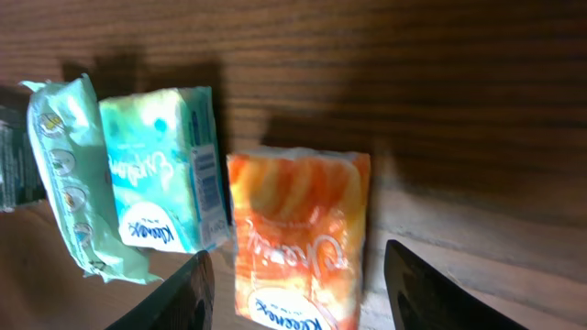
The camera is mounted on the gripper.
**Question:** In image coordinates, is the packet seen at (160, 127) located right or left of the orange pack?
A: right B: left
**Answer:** B: left

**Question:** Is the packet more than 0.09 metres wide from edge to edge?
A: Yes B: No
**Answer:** B: No

